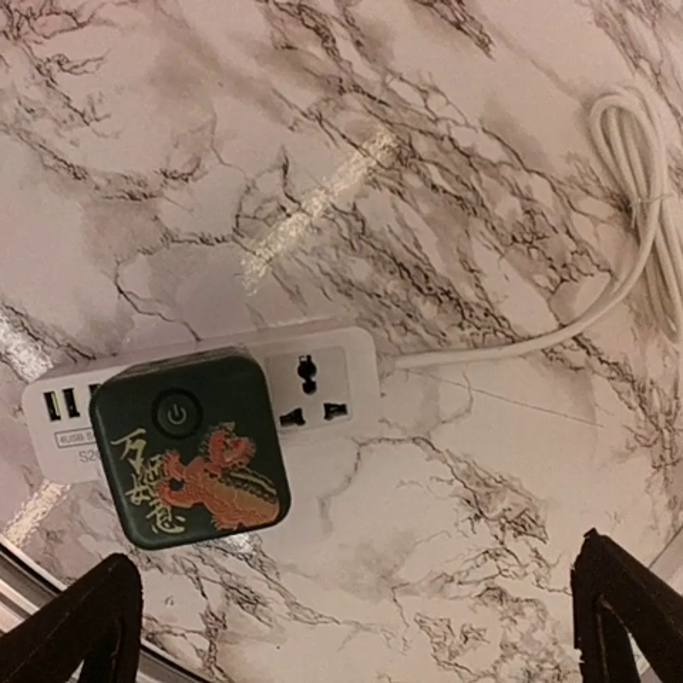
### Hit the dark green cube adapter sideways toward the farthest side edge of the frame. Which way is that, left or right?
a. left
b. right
b

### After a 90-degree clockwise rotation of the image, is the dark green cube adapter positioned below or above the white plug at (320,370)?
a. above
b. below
a

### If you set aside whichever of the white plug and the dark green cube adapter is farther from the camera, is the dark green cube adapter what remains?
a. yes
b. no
a

